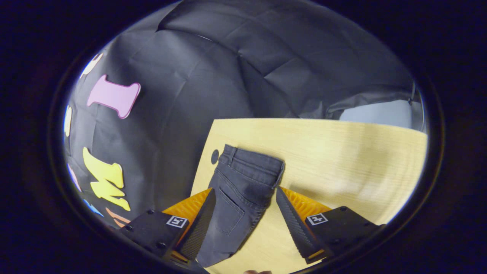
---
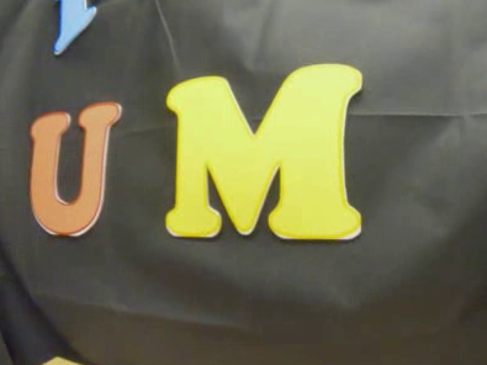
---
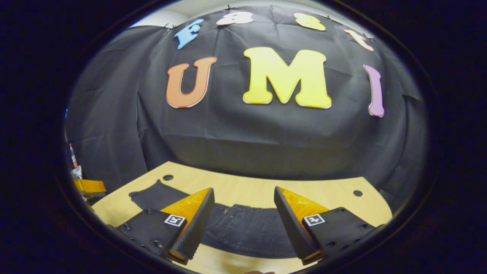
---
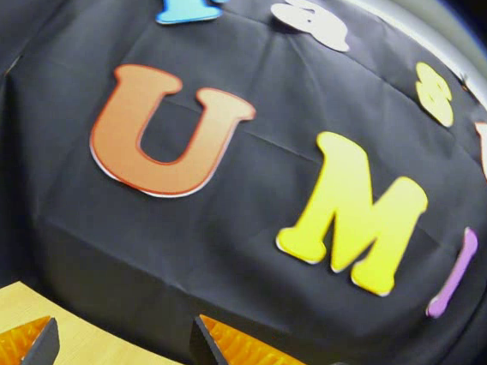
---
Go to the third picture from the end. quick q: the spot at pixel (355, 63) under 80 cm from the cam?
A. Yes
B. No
A

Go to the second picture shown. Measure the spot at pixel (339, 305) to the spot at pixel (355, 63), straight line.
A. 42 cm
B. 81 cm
A

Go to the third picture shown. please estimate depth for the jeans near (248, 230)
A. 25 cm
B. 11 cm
A

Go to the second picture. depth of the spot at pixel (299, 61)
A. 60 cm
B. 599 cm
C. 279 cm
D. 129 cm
A

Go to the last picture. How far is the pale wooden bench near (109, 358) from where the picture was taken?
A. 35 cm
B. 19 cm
A

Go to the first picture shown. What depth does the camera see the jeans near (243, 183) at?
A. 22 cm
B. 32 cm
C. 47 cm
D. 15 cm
A

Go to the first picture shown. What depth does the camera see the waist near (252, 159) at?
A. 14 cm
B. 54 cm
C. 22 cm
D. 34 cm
C

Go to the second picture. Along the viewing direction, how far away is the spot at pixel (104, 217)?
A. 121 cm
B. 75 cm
B

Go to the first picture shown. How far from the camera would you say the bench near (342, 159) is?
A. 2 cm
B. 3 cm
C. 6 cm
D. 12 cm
D

